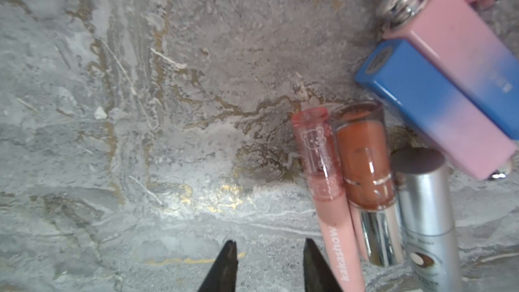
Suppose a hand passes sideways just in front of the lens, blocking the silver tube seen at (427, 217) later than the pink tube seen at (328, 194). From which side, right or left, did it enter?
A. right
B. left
B
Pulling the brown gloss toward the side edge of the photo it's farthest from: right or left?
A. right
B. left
B
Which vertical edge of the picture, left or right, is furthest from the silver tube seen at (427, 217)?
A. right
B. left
B
